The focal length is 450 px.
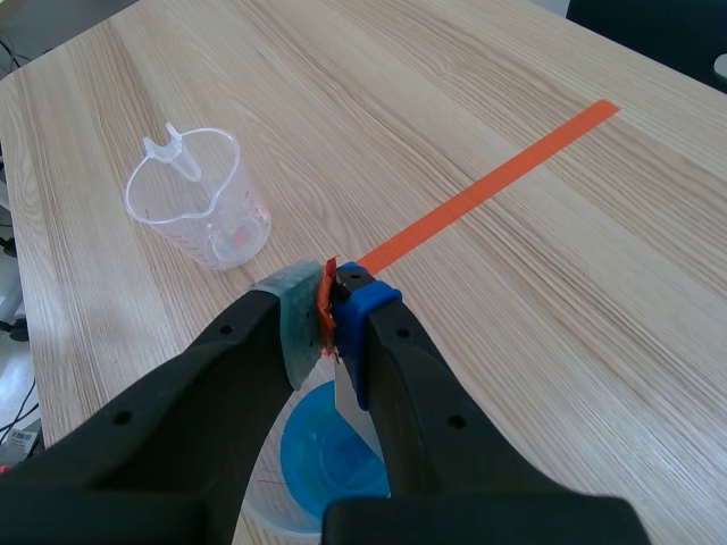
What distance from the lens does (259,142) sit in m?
0.454

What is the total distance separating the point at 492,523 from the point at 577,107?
0.408 m

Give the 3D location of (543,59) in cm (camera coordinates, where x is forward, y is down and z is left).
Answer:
(41.6, -19.9, -16.3)

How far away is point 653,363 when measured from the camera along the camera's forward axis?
0.874 feet

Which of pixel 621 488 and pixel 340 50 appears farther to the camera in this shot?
pixel 340 50

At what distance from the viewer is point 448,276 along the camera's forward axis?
328 millimetres

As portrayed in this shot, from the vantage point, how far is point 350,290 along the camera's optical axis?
10.7 centimetres

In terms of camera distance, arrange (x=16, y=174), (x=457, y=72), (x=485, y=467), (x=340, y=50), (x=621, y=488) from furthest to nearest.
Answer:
(x=16, y=174) → (x=340, y=50) → (x=457, y=72) → (x=621, y=488) → (x=485, y=467)

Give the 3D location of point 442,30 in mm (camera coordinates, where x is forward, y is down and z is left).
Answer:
(475, -259, -77)

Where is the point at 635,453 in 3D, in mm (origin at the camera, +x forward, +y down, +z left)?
(246, 103, -149)

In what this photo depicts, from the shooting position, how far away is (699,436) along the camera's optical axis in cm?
24.3

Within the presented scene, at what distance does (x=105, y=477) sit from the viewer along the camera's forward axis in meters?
0.054

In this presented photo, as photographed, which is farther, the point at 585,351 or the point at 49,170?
the point at 49,170

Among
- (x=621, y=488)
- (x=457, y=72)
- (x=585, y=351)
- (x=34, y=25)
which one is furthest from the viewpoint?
(x=34, y=25)

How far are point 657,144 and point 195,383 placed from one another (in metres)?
0.386

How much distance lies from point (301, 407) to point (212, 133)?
0.218 m

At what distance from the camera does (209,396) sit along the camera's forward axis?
0.249ft

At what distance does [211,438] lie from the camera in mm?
77

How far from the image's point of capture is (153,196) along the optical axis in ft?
1.127

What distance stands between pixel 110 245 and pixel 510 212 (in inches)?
14.71

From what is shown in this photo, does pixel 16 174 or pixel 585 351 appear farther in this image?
pixel 16 174

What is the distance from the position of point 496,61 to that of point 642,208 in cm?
20.8

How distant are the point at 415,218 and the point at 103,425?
12.39 inches
